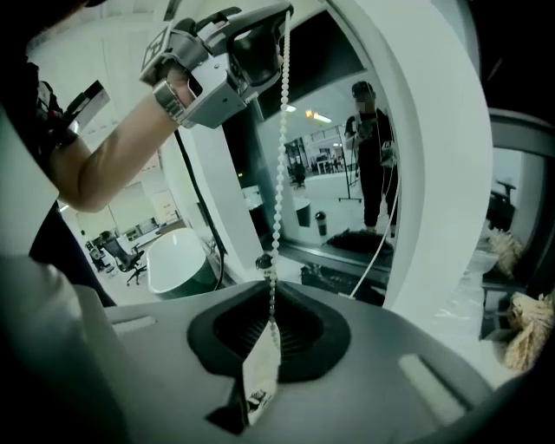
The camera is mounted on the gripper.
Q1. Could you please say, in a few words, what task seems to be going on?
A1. Holding up a beaded string with a tag

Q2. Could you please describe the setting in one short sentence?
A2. It is a bright indoor room with white walls and office furniture in the background.

Q3. Looking at this photo, what's the depth of the surface at (318, 238)?
A3. 91.9 cm.

Q4. Are the camera and the surface at (286, 209) separated by more than 40 cm? Yes or no?
A4. Yes.

Q5. What's the range from the camera to the spot at (263, 259)?
A5. 56.7 cm.

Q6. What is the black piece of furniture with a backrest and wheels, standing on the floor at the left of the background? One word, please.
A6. Chair

